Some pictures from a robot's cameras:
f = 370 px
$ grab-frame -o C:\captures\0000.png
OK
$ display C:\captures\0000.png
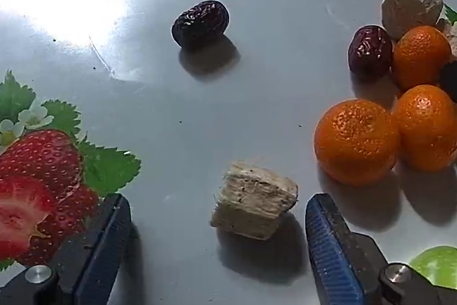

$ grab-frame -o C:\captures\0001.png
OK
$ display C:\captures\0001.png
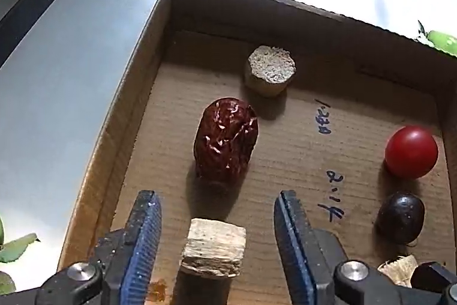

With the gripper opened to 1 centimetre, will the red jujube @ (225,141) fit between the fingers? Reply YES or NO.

NO

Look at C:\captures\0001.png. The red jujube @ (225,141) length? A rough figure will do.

4 centimetres

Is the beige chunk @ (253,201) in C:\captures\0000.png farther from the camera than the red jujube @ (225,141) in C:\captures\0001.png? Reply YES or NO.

NO

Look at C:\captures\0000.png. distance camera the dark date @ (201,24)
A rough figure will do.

15 centimetres

